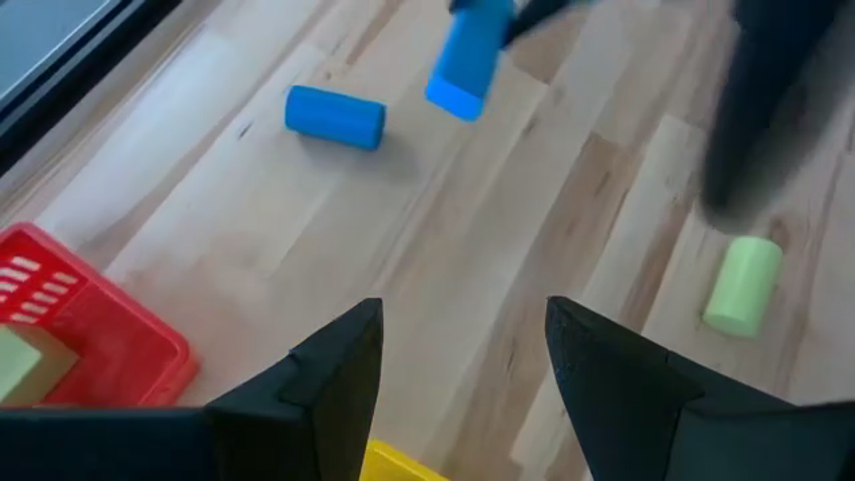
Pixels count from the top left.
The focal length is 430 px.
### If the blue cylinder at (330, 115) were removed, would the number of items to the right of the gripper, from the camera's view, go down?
no

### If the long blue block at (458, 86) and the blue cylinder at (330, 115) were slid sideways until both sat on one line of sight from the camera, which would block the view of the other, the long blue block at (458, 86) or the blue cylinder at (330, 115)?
the long blue block

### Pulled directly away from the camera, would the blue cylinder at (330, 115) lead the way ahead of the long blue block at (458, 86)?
yes

